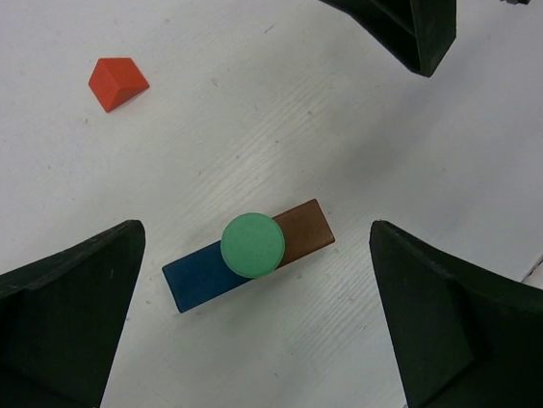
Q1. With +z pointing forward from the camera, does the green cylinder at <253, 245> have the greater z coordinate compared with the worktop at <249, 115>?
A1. No

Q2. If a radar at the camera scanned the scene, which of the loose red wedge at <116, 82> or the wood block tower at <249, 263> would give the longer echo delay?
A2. The loose red wedge

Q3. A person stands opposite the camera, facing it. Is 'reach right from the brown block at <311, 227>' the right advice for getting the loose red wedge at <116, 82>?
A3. Yes

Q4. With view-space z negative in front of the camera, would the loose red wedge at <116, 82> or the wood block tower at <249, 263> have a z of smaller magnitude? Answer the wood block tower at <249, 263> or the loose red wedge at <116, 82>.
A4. The wood block tower

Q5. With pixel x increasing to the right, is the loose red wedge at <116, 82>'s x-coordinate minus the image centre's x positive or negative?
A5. Negative

